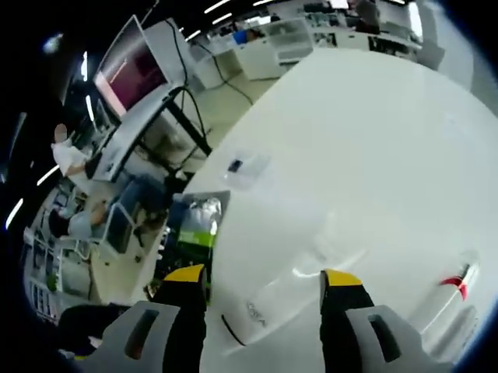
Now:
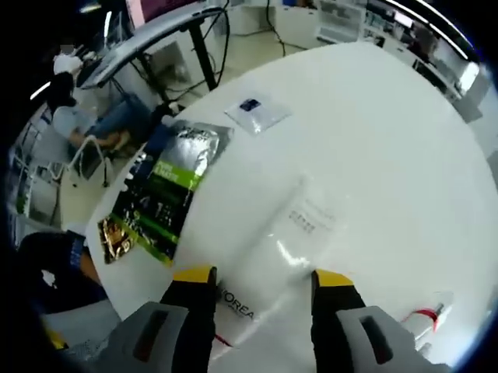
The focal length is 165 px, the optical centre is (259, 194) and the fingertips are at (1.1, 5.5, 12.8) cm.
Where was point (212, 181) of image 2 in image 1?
[225, 236]
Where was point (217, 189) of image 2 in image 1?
[231, 241]
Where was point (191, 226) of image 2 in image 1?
[217, 272]
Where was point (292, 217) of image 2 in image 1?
[303, 248]
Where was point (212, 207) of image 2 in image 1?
[230, 255]
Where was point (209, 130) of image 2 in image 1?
[211, 197]
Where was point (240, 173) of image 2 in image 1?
[243, 223]
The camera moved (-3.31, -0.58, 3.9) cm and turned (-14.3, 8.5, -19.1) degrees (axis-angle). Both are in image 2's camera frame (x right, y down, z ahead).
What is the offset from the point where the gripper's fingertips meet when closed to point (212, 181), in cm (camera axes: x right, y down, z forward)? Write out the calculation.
Same point in image 1: (225, 236)
Lens distortion: small
Corrected for the turn = (225, 236) rotated by (14.3, -8.5, 19.1) degrees = (194, 178)
Disparity in x = 194 - 212 = -18 px
Pixels from centre = 194 - 259 = -65 px
Depth = (focal length · move right - pixels from centre · move ahead) / disparity = (165 · (-3.31) - (-65) · 3.9) / (-18) = (-546.15 - (-253.5)) / (-18) = -292.65 / (-18) = 16.3 cm
Right of the camera ≈ -4.8 cm
Down from the camera ≈ -1.4 cm
Offset = (right, down, depth) - fingertips = (-4.8, -1.4, 16.3) - (1.1, 5.5, 12.8) = (-5.9, -6.9, 3.5) cm
Between the fingers? no
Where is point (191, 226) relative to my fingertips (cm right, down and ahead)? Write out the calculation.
Same point in image 1: (217, 272)
Lens distortion: too large to triangulate
Depth by eye ≈ 14.1 cm
Right of the camera ≈ -6.3 cm
Down from the camera ≈ 2.9 cm
Offset = (right, down, depth) - fingertips = (-6.3, 2.9, 14.1) - (1.1, 5.5, 12.8) = (-7.4, -2.6, 1.3) cm
Between the fingers? no
